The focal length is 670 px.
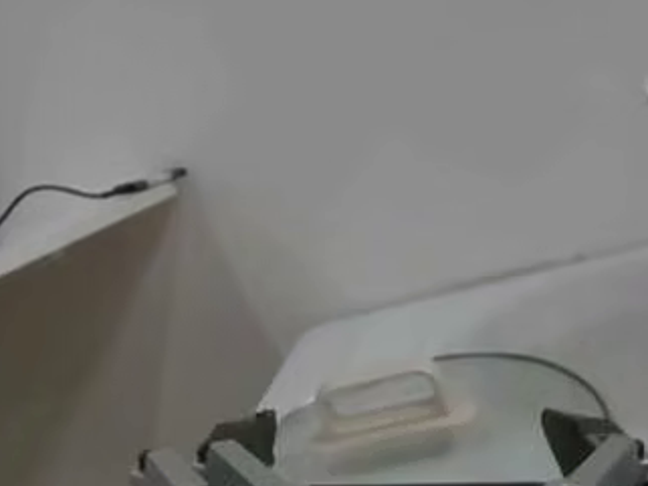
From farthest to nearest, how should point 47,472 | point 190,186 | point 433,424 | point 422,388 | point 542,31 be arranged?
1. point 47,472
2. point 190,186
3. point 542,31
4. point 422,388
5. point 433,424

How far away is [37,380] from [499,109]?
68.8cm

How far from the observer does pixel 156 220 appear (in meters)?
0.806

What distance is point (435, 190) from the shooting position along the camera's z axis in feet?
2.363

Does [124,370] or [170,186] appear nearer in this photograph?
[170,186]

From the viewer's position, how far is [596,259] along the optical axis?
2.262 ft

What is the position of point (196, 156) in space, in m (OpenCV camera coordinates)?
(-0.143, -0.098, 0.775)

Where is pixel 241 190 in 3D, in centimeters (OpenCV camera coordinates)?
(-9.3, -5.9, 77.2)

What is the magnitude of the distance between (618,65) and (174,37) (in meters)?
0.469

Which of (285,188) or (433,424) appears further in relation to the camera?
(285,188)

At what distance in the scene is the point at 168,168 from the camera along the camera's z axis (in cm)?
78.5

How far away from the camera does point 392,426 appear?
0.437 meters

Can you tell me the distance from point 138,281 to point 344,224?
10.71 inches

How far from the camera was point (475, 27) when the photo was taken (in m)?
0.665

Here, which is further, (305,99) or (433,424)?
(305,99)

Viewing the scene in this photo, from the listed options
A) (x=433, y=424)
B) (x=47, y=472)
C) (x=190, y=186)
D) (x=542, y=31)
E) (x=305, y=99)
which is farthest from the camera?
(x=47, y=472)

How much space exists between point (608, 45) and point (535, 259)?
0.231 m

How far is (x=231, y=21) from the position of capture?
28.54 inches

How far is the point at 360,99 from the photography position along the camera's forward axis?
0.713 meters

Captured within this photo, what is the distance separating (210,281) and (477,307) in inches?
12.85

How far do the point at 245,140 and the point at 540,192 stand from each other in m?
0.329

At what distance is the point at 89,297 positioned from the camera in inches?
33.74

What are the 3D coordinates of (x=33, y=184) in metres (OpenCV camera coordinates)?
(-0.351, -0.070, 0.836)
